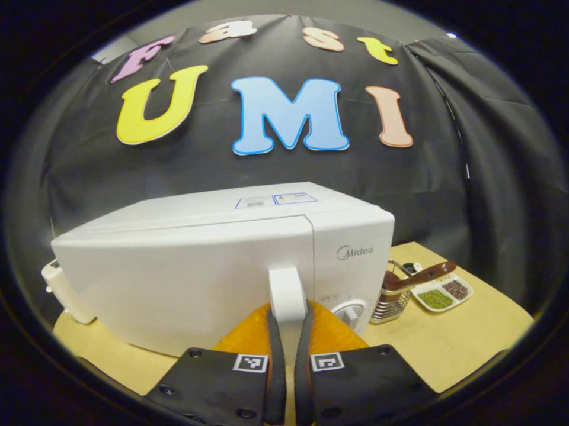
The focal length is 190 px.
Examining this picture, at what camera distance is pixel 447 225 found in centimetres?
60.5

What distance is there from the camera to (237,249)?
130 mm

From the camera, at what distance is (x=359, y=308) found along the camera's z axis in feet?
0.522

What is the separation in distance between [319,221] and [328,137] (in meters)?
0.494

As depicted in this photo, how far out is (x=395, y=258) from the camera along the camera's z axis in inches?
19.20

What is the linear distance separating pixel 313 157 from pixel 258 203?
1.279 ft

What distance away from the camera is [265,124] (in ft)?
1.644

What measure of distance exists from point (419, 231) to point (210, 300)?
0.745m

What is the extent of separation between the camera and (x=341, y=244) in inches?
5.42

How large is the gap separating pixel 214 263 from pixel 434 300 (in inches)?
17.14

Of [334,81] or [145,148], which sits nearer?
[145,148]

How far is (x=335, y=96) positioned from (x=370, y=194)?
0.406 m

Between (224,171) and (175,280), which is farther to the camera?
(224,171)

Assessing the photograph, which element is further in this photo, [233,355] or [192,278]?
[192,278]

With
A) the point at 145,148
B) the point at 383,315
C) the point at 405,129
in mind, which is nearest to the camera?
the point at 383,315

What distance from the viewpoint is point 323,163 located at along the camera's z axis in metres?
0.546

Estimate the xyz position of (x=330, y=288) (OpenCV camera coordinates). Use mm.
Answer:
(40, 74, 149)

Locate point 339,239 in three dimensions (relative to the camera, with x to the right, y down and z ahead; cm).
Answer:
(4.1, 2.3, 13.7)

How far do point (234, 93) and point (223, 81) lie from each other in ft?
0.231

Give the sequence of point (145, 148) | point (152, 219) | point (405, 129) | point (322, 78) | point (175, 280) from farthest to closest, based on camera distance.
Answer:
point (405, 129) → point (322, 78) → point (145, 148) → point (152, 219) → point (175, 280)

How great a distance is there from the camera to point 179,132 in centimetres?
44.9

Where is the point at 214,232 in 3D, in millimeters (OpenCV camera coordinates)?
(-51, 16, 131)

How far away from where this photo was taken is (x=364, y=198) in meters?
0.570
